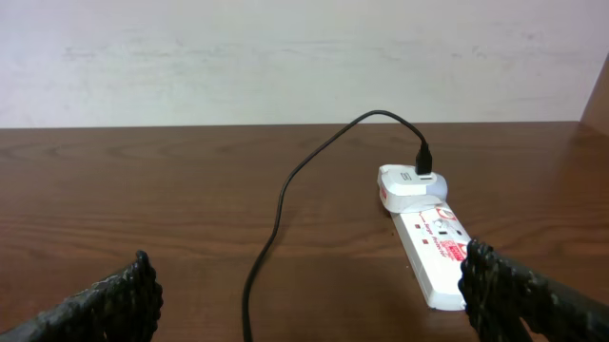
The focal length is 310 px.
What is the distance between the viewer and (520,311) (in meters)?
0.068

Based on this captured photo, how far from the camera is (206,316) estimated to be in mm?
270

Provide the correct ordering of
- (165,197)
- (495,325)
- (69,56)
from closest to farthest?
(495,325)
(165,197)
(69,56)

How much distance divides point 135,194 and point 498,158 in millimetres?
563

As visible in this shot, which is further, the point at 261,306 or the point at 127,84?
the point at 127,84

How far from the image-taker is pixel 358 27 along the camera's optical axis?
21.22 inches

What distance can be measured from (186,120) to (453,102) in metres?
0.536

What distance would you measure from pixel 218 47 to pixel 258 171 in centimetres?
25.1

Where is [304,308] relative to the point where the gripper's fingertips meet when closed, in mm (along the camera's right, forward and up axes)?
(3, 181, -90)

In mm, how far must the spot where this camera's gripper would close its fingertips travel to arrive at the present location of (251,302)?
212

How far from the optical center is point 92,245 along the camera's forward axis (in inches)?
13.63

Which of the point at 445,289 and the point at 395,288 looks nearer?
the point at 445,289

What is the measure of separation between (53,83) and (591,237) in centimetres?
87.5

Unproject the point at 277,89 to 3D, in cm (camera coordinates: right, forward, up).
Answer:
(-4.7, 59.6, 15.5)

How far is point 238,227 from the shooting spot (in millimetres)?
369

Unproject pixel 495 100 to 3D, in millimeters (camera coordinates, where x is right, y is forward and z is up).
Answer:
(385, 608, 138)

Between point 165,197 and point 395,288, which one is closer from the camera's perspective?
point 395,288

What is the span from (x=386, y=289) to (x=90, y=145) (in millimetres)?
561

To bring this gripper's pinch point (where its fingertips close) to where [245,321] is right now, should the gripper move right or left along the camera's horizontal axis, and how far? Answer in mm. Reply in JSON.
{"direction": "left", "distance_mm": 48}

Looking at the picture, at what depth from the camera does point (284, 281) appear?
0.991ft

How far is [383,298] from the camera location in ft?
0.930

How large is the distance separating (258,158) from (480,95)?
1.480ft

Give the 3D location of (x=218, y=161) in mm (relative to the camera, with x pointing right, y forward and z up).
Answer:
(-136, 506, 13)

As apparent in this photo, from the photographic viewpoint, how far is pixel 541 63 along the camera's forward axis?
57.1cm

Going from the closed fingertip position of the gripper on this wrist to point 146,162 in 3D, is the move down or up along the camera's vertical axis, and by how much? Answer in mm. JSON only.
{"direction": "up", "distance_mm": 46}

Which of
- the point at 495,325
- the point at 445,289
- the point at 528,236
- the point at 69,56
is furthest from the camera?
the point at 69,56

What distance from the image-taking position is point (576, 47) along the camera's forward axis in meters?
0.555
